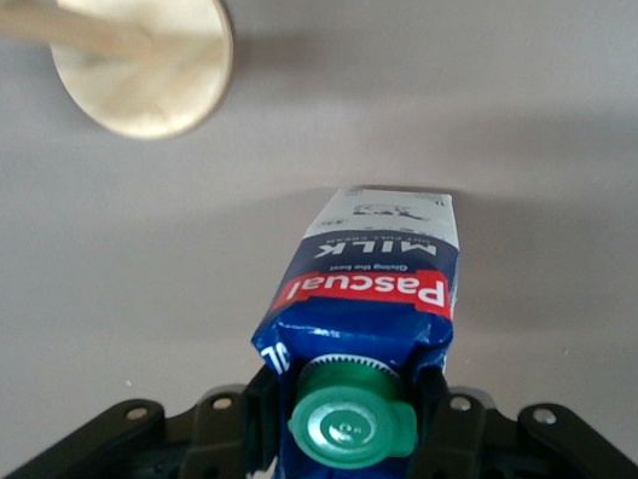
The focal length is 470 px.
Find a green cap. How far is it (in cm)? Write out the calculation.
Position in the image: (349, 423)
Edge pixels: (293, 415), (415, 415)
Span in the image = 415 − 293 = 122 px
Physical span ≈ 3.3 cm
Distance from the camera = focal length × physical span / span in the image = 470 × 3.3 / 122 = 12.7 cm
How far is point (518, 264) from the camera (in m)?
0.347
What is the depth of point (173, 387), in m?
0.383
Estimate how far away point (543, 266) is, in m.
0.347
